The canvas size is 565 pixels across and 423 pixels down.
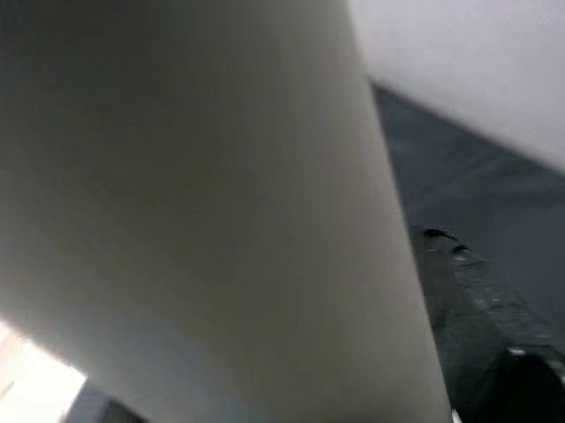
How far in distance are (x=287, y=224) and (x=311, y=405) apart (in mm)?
38

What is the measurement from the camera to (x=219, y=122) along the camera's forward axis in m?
0.042

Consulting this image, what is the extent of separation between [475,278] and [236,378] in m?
0.045

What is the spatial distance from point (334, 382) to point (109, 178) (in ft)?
0.155

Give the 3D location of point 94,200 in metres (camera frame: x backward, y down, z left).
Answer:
(-0.043, -0.001, 0.022)

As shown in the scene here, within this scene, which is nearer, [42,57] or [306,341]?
[42,57]

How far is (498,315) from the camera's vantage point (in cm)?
6.1

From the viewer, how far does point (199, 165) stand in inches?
1.67

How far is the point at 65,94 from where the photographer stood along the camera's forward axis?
0.037 metres

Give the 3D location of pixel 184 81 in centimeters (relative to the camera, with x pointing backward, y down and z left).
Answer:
(-3.9, -1.4, 1.1)

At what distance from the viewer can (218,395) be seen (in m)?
0.063

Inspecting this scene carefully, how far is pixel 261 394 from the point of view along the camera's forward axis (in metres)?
0.062

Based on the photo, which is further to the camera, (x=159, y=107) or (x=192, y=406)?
(x=192, y=406)

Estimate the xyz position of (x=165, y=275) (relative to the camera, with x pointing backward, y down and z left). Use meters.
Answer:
(-0.048, 0.009, 0.016)

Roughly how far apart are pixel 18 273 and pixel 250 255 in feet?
0.099

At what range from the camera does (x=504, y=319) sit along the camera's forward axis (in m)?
0.061

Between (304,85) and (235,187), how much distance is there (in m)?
0.015

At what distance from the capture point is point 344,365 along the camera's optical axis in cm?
5.8

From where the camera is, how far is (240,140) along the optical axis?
43mm

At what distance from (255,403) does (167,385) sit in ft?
0.052
